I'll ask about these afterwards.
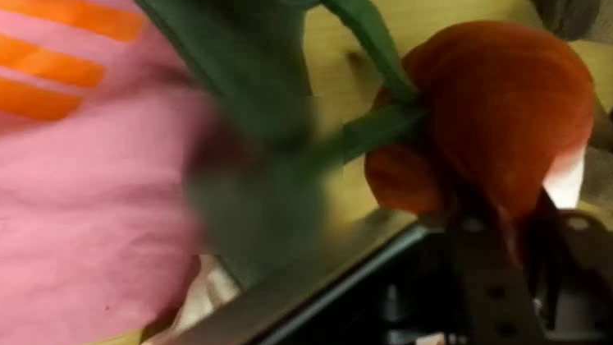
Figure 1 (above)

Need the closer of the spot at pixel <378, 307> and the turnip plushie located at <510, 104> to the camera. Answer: the spot at pixel <378, 307>
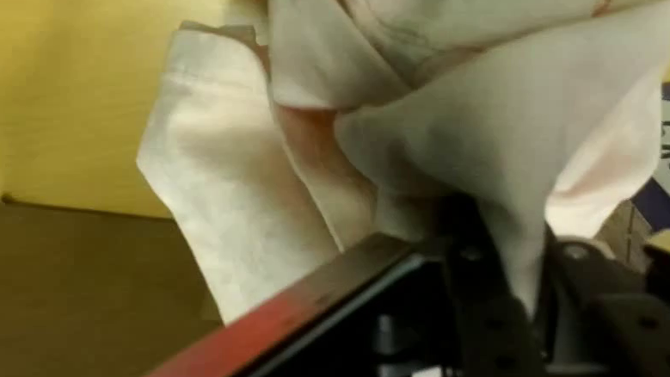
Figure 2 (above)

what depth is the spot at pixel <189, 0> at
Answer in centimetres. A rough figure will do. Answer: roughly 34 cm
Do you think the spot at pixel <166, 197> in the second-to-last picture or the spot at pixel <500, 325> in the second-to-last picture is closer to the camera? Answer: the spot at pixel <500, 325> in the second-to-last picture
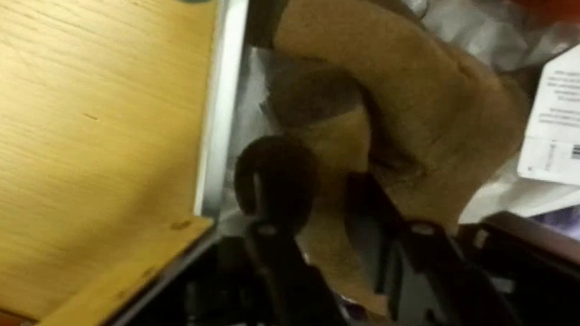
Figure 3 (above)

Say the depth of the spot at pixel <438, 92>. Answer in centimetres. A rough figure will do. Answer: roughly 16 cm
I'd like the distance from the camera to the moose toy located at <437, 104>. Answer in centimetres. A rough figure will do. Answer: roughly 17 cm
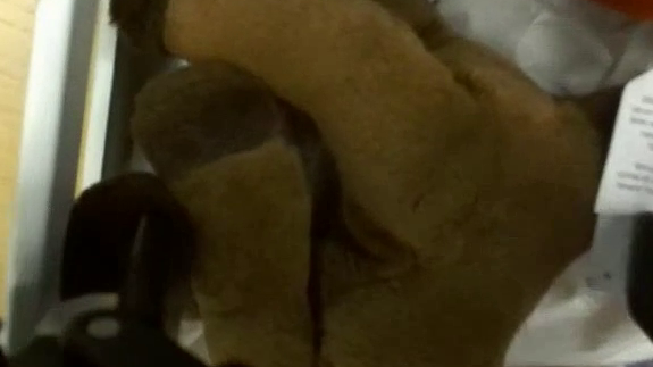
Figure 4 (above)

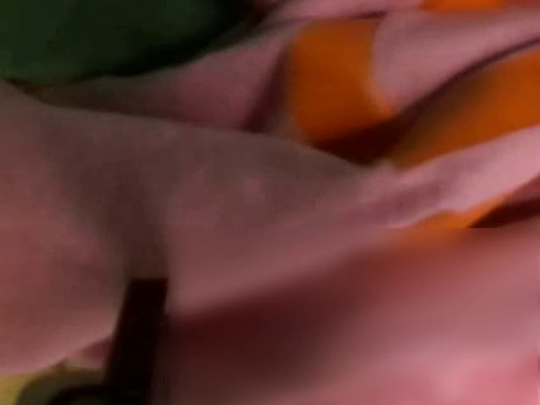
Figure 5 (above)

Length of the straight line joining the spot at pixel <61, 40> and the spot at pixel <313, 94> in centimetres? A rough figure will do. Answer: roughly 5 cm
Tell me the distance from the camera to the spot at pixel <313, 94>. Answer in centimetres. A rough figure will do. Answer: roughly 18 cm
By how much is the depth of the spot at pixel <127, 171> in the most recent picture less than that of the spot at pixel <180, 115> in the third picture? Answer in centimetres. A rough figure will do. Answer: 13 cm
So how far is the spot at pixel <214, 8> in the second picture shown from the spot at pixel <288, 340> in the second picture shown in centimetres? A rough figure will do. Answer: roughly 27 cm
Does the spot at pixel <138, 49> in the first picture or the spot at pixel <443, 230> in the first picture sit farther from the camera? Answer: the spot at pixel <138, 49> in the first picture
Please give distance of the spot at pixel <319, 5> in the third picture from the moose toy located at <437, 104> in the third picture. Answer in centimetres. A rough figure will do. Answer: roughly 5 cm
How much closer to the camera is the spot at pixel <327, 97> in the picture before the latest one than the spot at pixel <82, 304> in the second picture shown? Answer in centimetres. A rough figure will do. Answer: 19 cm
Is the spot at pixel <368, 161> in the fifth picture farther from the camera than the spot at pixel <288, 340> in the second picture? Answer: yes
